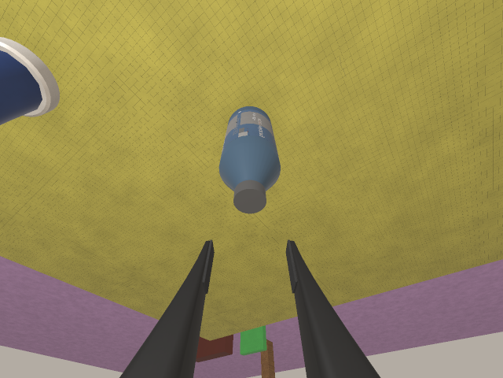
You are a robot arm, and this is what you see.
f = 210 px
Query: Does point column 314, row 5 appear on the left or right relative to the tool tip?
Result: right
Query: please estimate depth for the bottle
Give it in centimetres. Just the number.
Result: 20.4
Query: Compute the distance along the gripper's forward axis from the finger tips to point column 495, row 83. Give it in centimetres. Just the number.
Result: 22.7
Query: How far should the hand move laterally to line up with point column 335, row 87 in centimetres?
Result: right by 11.8
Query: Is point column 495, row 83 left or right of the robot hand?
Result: right
